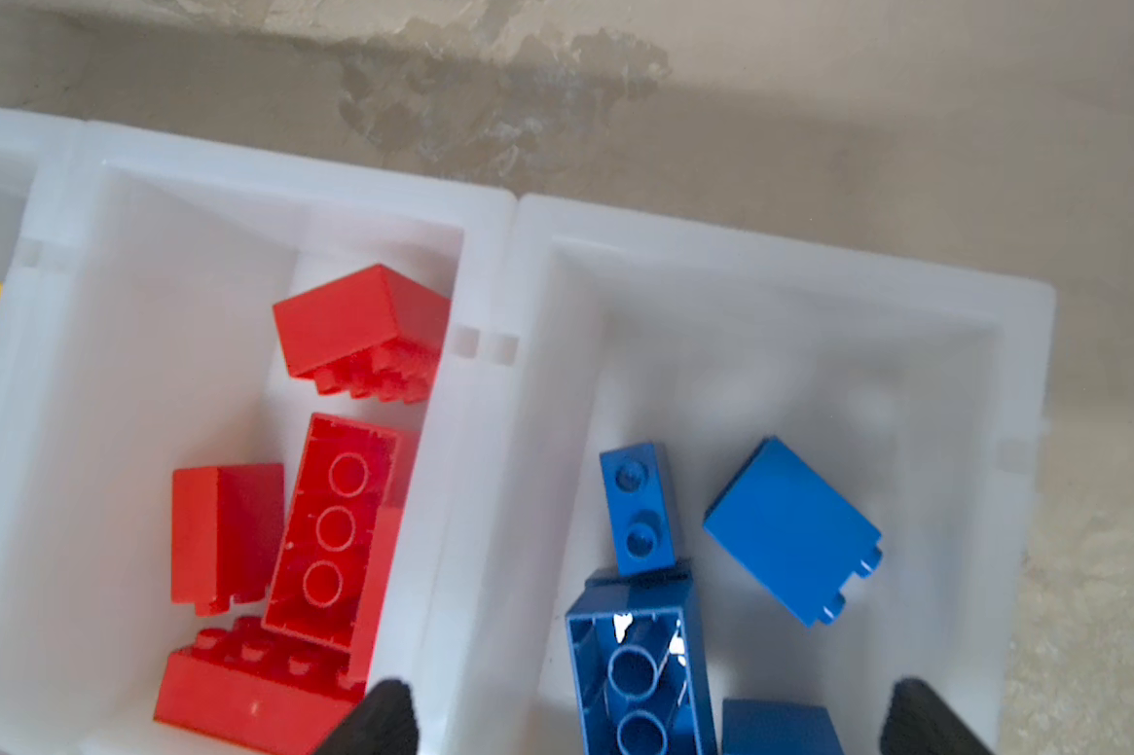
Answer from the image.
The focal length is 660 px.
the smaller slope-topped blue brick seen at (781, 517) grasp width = 0.040 metres
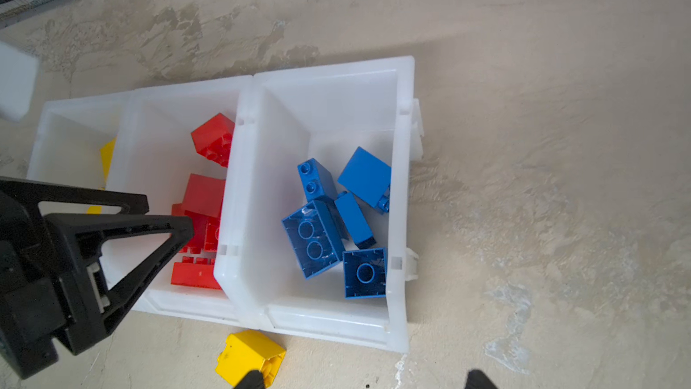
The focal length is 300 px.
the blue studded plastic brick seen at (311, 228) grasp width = 0.037 metres
